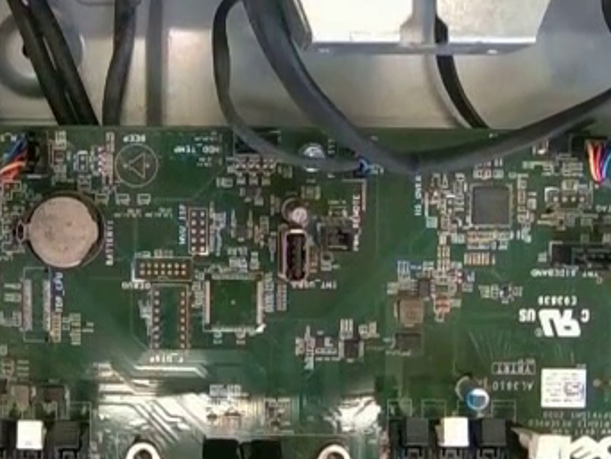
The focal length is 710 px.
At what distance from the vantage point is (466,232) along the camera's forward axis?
21.4cm

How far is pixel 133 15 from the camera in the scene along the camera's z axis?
0.690 feet

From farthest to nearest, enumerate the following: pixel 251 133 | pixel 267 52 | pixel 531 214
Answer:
1. pixel 531 214
2. pixel 251 133
3. pixel 267 52

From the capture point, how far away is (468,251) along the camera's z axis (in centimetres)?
21.4

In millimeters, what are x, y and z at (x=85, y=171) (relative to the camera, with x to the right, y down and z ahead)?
(-63, -17, 198)

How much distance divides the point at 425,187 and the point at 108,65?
0.335 feet

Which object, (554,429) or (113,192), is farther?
(554,429)

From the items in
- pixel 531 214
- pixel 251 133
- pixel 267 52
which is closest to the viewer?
pixel 267 52

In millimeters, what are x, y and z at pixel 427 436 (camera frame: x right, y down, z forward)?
(33, 57, 206)

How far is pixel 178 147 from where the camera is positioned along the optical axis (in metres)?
0.201

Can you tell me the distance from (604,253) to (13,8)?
0.184m

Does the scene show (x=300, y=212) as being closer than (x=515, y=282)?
Yes

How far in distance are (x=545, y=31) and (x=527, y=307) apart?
0.084 meters

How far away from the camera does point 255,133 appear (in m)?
0.196

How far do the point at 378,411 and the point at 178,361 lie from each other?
0.060 meters

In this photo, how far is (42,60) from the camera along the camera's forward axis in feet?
0.662

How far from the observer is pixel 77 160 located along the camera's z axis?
0.648 feet

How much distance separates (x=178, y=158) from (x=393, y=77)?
0.071 meters

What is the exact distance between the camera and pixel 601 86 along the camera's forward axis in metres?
0.230

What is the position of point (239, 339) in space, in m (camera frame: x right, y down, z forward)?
(-0.020, 0.032, 0.208)

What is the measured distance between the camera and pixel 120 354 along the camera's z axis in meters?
0.203

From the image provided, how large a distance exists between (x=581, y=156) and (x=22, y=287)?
0.524ft
